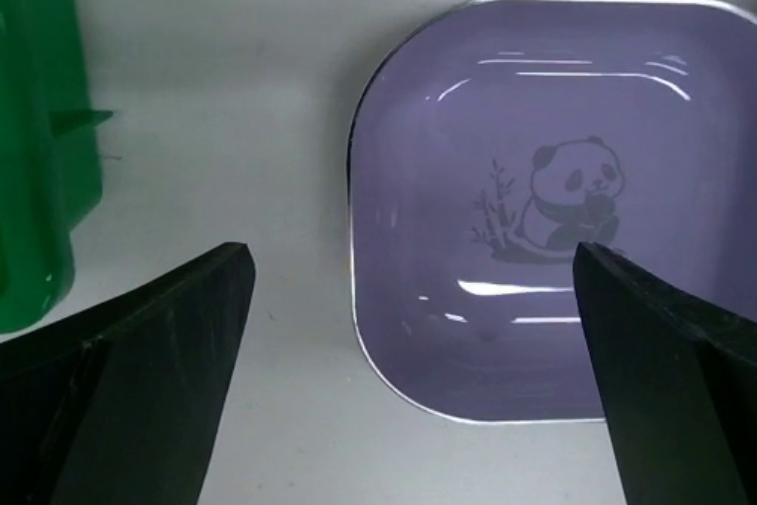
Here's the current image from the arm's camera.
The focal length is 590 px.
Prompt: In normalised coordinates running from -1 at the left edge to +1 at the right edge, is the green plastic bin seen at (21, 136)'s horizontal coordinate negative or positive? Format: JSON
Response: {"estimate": "negative"}

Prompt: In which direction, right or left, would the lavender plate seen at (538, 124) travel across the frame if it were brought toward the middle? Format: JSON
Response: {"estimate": "left"}

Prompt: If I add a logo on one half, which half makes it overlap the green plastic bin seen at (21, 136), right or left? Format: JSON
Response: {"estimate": "left"}

